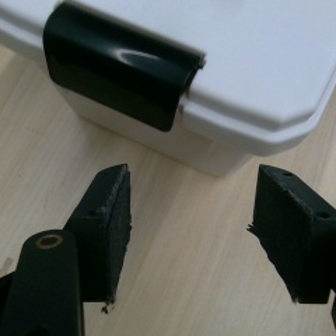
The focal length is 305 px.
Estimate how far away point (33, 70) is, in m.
0.291
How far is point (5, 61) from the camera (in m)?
0.296
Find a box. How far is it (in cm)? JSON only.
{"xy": [261, 63], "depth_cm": 12.9}
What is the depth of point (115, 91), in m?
0.138
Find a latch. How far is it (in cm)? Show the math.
Pixel: (122, 65)
Endpoints: (43, 31), (183, 94)
Apparent size = √((183 − 43)² + (94 − 31)²) = 154 px
True size ≈ 6.8 cm
Distance from the camera = focal length × true size ÷ apparent size = 305 × 6.8 ÷ 154 = 13.5 cm
